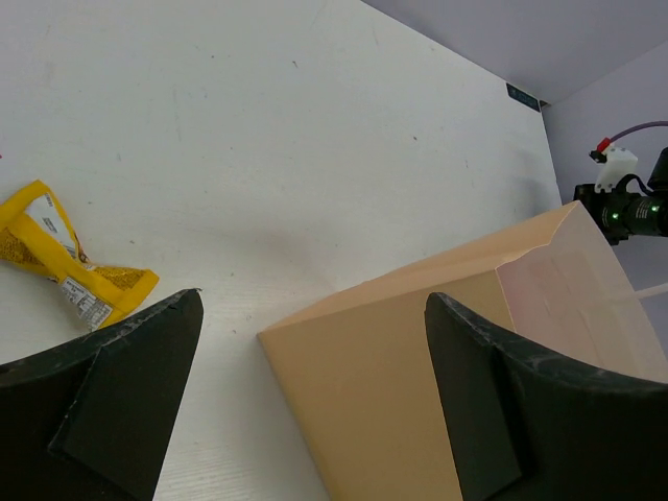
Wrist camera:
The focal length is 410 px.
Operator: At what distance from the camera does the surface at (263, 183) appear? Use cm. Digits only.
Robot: 44.9
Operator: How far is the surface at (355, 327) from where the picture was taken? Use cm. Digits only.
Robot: 27.7
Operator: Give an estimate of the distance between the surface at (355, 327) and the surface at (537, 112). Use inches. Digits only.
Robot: 31.0
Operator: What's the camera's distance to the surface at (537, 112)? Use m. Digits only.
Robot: 0.847
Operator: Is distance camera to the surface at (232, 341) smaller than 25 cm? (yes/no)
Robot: No.
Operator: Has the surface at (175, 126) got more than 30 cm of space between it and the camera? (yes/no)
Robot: Yes.
